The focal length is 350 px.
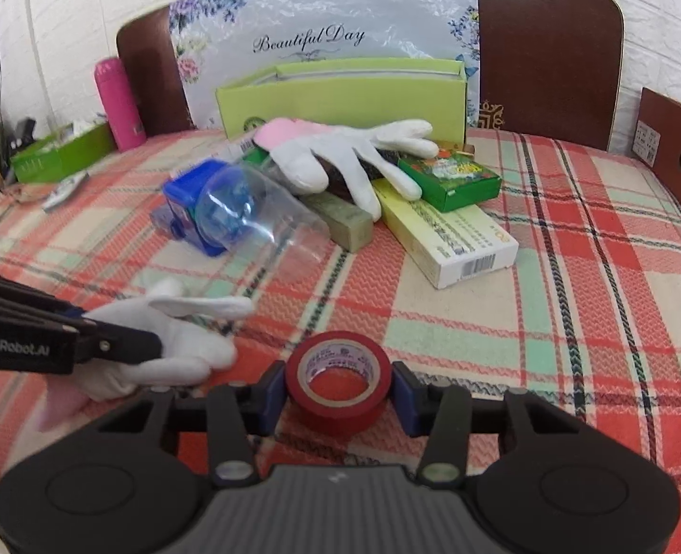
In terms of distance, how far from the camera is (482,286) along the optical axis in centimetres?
21.6

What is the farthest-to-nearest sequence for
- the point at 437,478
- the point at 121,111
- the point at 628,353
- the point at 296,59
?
1. the point at 121,111
2. the point at 296,59
3. the point at 628,353
4. the point at 437,478

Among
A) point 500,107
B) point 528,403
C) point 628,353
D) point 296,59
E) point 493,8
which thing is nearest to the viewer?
point 528,403

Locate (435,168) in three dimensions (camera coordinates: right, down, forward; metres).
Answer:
(0.074, -0.084, 0.259)

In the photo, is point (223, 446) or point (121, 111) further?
point (121, 111)

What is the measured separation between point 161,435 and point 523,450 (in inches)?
3.01

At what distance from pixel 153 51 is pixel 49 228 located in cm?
37.4

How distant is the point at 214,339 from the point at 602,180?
1.345ft

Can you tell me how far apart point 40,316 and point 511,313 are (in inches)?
9.55

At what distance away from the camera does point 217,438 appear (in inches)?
2.59

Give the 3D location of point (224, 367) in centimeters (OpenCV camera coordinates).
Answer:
(-6.2, 4.8, 17.7)

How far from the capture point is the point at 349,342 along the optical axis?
14.1 cm

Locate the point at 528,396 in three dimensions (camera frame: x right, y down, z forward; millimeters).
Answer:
(51, 32, 81)

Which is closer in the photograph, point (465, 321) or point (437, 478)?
point (437, 478)

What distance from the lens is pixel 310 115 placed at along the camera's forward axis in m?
0.346

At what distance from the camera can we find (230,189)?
229 millimetres

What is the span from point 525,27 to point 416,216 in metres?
0.349

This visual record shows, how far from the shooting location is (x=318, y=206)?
10.13 inches

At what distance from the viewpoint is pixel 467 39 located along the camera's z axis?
1.198 ft

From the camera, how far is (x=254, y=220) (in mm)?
218

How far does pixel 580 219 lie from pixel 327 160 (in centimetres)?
22.8

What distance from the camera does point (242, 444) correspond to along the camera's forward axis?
0.065 m

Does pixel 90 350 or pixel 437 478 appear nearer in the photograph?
pixel 437 478
